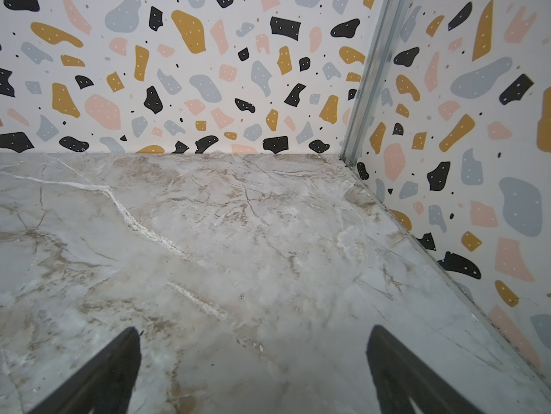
(1) In terms of depth, which comes first from the camera: the spot at (272, 285) or the spot at (417, 253)?
Solution: The spot at (272, 285) is closest.
(2) Distance of the spot at (424, 261) from the lens? [cm]
Solution: 29.8 centimetres, roughly.
(3) What is the distance between the camera and the spot at (57, 108)? [cm]
Solution: Depth: 38.2 centimetres.
